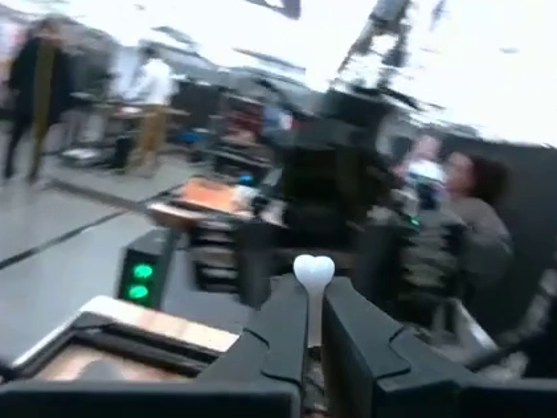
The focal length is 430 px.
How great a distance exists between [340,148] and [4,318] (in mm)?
2491

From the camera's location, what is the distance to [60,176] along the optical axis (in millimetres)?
5112

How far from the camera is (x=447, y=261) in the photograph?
0.289 m

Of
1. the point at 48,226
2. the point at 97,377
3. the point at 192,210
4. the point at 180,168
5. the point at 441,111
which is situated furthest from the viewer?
the point at 180,168

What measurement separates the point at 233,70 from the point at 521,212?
3.393 metres

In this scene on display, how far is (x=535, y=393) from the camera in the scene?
3.5 centimetres

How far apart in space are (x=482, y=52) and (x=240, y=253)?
449.3cm

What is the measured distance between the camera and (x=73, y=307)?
2.466m

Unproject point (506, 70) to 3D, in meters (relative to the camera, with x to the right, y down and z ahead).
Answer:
(2.111, -1.281, 4.013)

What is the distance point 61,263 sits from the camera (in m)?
2.983

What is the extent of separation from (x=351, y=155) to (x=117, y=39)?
563.2 cm

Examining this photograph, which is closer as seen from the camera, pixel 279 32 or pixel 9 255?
pixel 9 255

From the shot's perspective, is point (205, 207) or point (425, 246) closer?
point (425, 246)

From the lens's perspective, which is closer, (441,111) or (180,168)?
(441,111)

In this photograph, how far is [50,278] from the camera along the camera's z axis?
2.732 meters

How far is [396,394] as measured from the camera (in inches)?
2.13

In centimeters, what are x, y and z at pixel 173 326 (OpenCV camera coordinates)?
(-20.0, 22.4, 80.8)

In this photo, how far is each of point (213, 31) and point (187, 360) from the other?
4890 mm

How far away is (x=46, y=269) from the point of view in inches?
111.63

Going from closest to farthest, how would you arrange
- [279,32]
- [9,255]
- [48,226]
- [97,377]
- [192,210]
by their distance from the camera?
1. [97,377]
2. [192,210]
3. [9,255]
4. [48,226]
5. [279,32]

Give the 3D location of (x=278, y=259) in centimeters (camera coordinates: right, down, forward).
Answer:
(0.0, 3.4, 28.8)

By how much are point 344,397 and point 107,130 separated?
5.928 m

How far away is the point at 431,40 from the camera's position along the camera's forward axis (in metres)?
4.103
